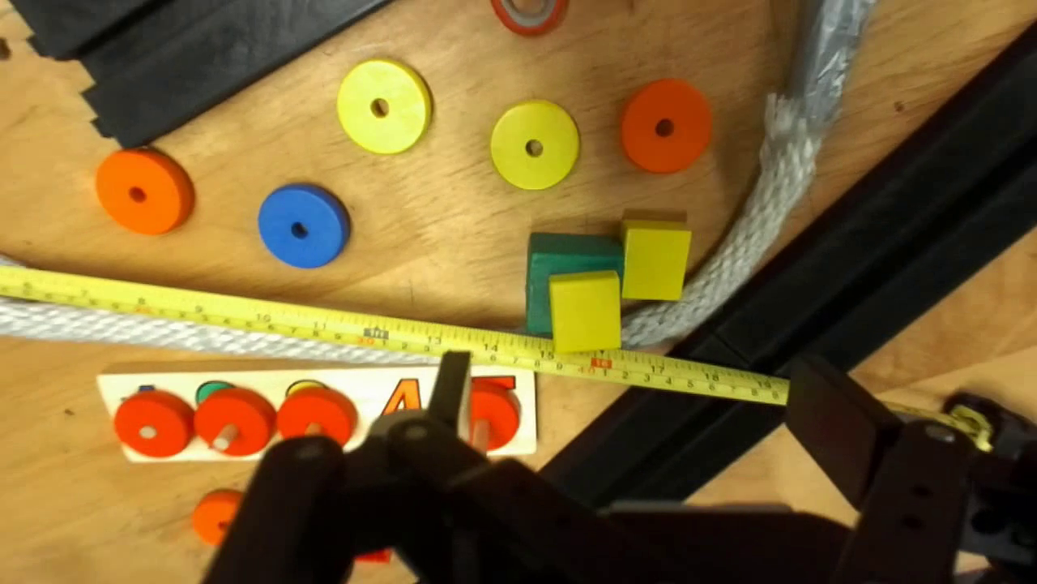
The small yellow block at (x=586, y=312) sits 24.1 centimetres from the camera.
Side to side, the width of the small yellow block at (x=586, y=312) is about 2.8 centimetres.
